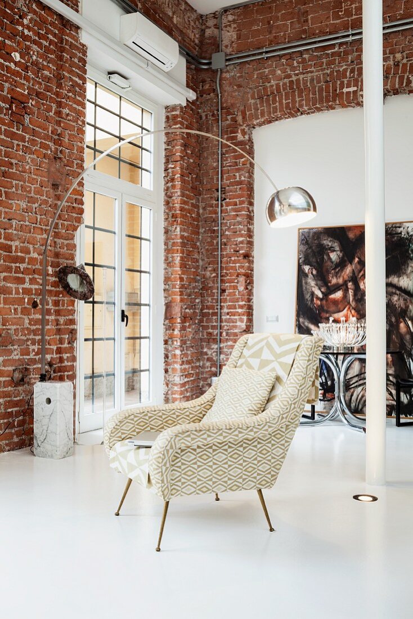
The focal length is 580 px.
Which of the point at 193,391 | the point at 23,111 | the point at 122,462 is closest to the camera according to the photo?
the point at 122,462

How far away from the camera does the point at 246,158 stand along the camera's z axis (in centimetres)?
681

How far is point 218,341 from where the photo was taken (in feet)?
22.9

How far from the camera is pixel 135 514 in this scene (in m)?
3.19

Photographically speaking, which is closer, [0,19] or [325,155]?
[0,19]

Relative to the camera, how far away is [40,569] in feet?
8.13

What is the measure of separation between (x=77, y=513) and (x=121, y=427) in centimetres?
52

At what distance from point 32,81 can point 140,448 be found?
3.25 meters

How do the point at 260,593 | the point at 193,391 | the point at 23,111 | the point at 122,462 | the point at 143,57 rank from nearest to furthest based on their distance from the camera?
the point at 260,593 → the point at 122,462 → the point at 23,111 → the point at 143,57 → the point at 193,391

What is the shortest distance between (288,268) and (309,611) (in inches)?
193

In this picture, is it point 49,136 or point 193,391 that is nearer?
point 49,136

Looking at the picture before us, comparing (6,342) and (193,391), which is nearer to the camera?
(6,342)

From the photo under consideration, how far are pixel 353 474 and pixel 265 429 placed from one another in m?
1.42

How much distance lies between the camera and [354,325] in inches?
237

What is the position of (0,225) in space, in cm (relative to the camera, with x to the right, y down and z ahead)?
(-158, -64, 441)

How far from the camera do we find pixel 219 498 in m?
3.53

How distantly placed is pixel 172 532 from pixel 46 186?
3.10 metres

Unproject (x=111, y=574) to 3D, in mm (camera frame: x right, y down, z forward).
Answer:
(-402, 1114, 2430)

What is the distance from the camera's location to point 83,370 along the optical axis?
5.47 m

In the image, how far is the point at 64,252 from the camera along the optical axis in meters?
5.02

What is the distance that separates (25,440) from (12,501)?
1.33 meters

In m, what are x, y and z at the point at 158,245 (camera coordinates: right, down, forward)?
(-0.56, -0.74, 6.70)

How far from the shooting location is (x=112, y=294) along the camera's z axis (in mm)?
5953
